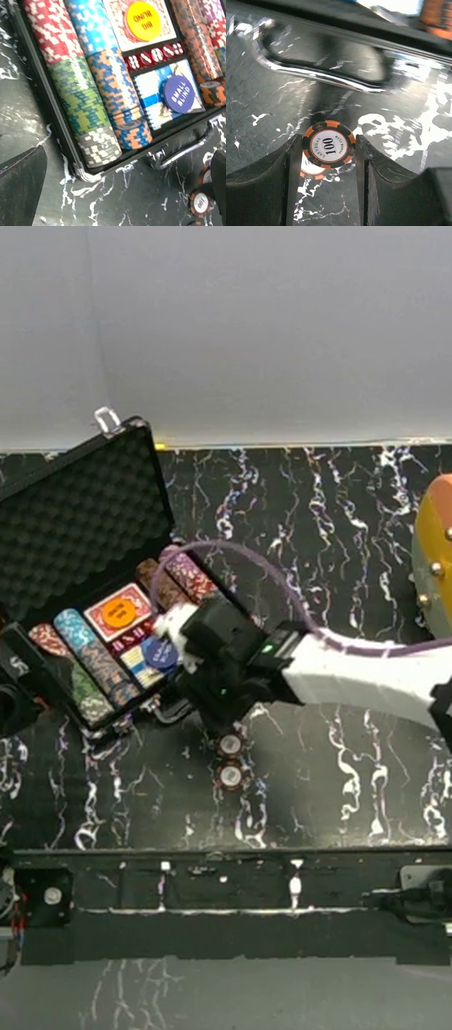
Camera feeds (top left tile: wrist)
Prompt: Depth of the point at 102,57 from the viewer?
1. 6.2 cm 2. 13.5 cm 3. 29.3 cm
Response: 3

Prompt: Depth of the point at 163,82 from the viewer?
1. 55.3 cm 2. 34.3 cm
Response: 2

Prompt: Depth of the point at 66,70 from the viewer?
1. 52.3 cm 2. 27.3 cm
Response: 2

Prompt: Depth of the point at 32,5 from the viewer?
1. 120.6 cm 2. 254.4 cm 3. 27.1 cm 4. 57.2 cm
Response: 3

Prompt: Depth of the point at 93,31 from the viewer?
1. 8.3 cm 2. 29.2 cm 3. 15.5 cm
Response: 2

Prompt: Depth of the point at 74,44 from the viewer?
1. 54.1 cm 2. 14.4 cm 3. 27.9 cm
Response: 3

